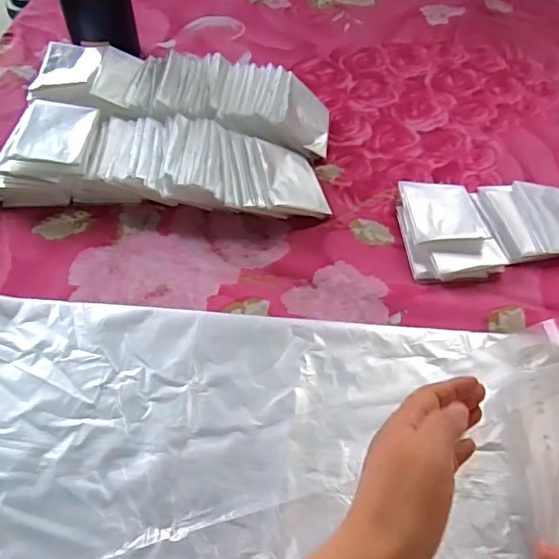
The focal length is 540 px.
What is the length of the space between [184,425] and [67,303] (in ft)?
0.48

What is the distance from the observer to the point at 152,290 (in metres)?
0.45

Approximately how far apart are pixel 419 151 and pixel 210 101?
22.0cm

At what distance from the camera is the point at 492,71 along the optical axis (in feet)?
2.12

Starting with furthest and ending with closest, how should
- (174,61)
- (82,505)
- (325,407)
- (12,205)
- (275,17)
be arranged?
(275,17), (174,61), (12,205), (325,407), (82,505)

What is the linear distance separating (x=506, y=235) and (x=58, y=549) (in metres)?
0.42

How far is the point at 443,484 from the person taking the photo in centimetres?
25.6

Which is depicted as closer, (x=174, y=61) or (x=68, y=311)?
(x=68, y=311)

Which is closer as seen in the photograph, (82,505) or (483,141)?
(82,505)

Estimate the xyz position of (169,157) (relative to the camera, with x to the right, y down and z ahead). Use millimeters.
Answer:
(-99, -110, 489)

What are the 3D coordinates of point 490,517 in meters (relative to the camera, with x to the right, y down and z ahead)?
(0.135, 0.152, 0.351)

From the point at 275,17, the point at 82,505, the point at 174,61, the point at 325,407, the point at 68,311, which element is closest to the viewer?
the point at 82,505

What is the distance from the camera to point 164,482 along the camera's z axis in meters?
0.36

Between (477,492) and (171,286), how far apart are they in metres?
0.27

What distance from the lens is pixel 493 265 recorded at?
46.6 centimetres

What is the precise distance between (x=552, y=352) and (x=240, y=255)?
0.827ft

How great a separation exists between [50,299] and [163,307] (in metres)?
0.09

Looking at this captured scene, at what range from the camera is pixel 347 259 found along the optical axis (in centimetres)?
47.4

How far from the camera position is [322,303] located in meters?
0.45

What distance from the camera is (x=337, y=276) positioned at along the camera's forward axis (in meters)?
0.46

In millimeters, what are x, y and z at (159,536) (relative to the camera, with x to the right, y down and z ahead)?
(-74, 158, 339)

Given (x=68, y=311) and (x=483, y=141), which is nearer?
(x=68, y=311)

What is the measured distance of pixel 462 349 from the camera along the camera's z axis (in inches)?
16.56
